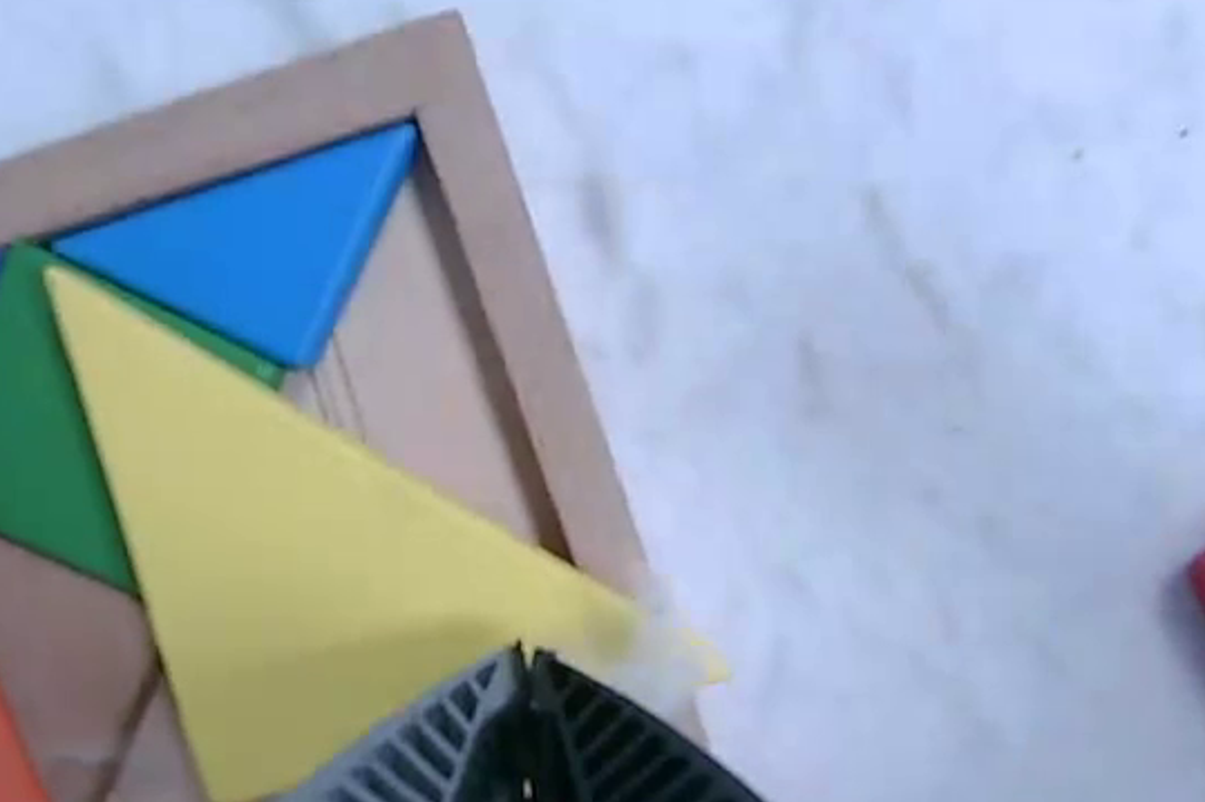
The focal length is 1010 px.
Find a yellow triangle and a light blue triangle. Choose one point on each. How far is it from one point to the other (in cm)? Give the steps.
Yellow triangle: at (296, 557), depth ≈ 13.6 cm
Light blue triangle: at (249, 233), depth ≈ 13.0 cm
Gap across the image ≈ 4.2 cm
Depth gap = 13.6 − 13.0 = 0.6 cm
Total distance = √(gap across the image² + depth gap²) = √(4.2² + 0.6²) = 4.2 cm
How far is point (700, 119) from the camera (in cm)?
13.9
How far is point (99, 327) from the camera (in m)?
0.13
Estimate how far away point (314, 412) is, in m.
0.14
